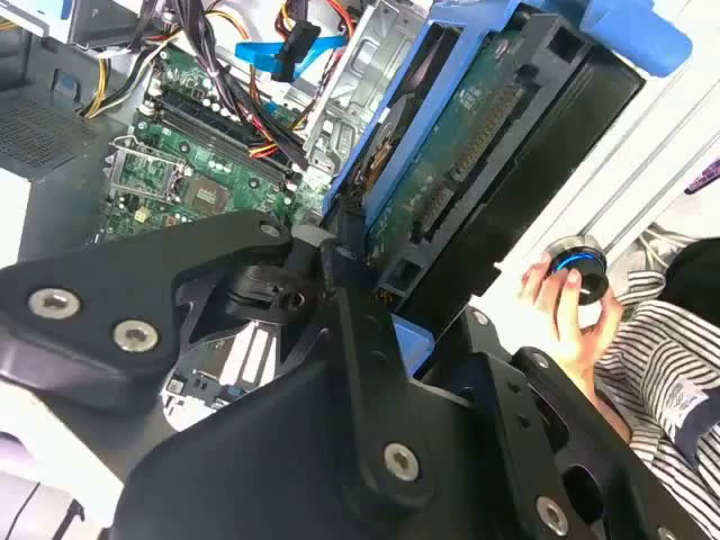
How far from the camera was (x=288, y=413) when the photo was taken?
7.0cm

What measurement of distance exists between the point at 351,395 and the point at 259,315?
0.04 meters

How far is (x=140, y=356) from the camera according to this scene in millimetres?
63

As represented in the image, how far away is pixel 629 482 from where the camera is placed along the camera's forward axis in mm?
84

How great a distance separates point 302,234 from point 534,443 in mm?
77

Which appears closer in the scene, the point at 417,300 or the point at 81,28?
the point at 417,300

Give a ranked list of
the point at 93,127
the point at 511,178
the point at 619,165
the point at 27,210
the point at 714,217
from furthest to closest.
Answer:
the point at 714,217 → the point at 619,165 → the point at 93,127 → the point at 27,210 → the point at 511,178

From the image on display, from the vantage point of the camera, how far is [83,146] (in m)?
0.38

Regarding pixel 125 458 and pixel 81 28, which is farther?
pixel 81 28

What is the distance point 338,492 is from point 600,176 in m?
0.50

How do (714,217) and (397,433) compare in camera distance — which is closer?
(397,433)

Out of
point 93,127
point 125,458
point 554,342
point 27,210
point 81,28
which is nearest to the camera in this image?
point 125,458

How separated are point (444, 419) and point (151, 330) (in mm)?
54

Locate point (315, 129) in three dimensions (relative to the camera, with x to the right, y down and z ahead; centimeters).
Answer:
(-2.8, -9.3, 30.1)

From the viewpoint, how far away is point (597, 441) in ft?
0.31

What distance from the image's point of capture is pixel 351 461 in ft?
0.20

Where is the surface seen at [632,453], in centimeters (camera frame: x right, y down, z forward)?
(5.8, 3.9, 9.3)

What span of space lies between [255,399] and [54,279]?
35mm

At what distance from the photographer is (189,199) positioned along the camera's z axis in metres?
0.47

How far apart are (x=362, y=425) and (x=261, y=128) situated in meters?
0.35

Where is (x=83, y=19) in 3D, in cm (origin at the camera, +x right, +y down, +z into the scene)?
(-16.7, -15.1, 26.9)

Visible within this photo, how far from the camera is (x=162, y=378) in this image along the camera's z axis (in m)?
0.07

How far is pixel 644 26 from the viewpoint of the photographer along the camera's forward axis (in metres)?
0.08
